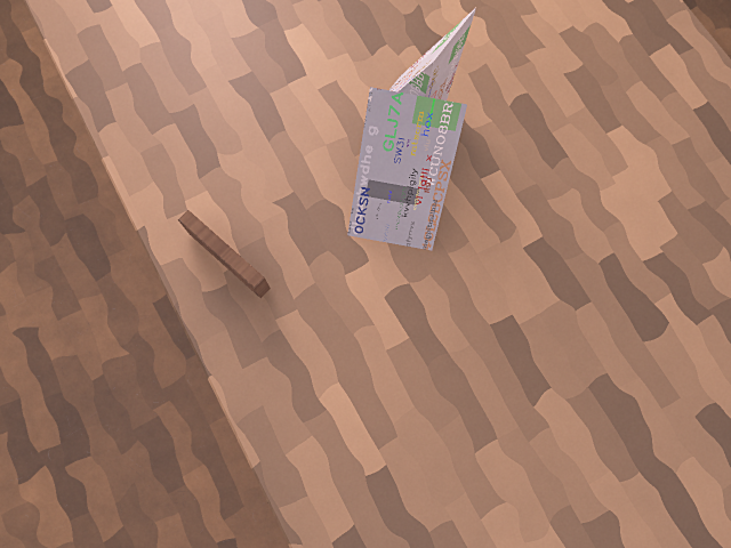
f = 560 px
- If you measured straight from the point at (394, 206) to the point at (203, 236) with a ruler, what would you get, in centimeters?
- 15.3 cm
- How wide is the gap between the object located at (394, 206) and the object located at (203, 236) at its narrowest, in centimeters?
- 7.9 cm
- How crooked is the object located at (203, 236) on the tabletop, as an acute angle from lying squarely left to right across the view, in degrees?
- 41 degrees
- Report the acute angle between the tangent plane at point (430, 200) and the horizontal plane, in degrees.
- 46 degrees
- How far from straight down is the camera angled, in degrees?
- 15 degrees
